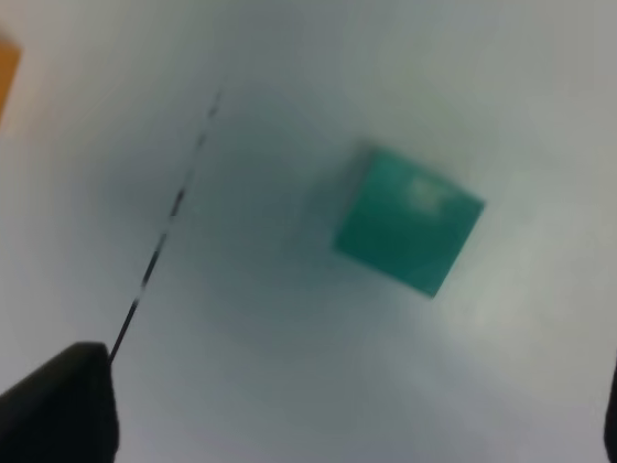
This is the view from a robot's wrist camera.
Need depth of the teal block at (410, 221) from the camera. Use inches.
9.5
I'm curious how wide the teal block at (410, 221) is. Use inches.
1.7
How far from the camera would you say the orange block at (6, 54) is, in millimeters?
255
